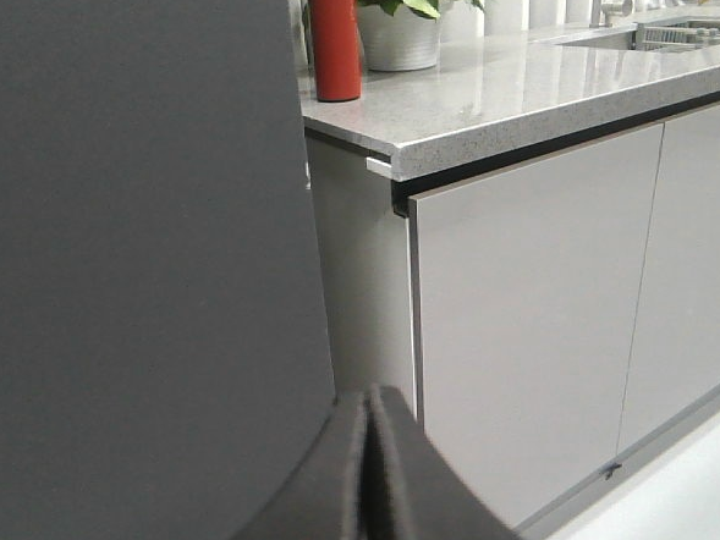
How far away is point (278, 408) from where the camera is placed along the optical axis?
2.005 ft

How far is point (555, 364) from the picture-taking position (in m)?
0.998

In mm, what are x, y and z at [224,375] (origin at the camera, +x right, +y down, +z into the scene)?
(-128, 100, 569)

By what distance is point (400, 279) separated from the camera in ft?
2.617

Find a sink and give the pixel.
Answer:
(694, 34)

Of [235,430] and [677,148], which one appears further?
[677,148]

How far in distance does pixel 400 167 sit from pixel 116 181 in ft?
1.088

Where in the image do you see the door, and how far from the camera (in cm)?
[133, 254], 48.6 cm

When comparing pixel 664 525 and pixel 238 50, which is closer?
pixel 238 50

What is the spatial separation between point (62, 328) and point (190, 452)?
174 mm

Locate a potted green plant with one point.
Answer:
(400, 21)

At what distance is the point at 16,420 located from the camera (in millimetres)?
473

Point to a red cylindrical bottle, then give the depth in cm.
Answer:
(336, 39), 87.4 cm

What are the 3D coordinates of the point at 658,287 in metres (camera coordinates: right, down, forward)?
(0.554, 0.033, 1.111)

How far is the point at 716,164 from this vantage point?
1.076 metres

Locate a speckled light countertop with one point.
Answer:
(523,87)

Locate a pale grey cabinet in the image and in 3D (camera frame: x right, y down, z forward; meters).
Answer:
[523,315], at (0.250, 0.070, 0.910)

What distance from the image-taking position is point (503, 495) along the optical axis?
102.7 cm

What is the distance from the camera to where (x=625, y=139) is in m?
0.906

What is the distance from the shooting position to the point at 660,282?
1106 millimetres

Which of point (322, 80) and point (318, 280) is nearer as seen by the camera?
point (318, 280)

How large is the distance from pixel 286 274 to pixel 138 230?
147 millimetres

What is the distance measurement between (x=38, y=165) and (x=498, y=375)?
0.704 metres
